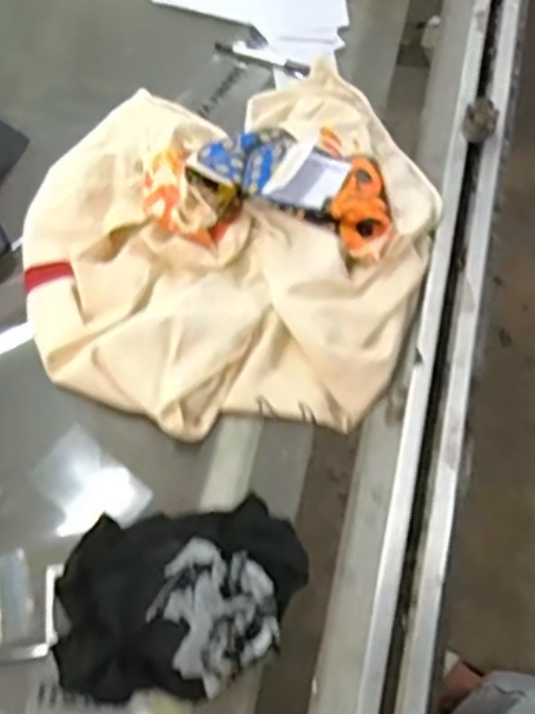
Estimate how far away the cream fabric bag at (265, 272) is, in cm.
76.7
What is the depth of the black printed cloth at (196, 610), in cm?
62.6
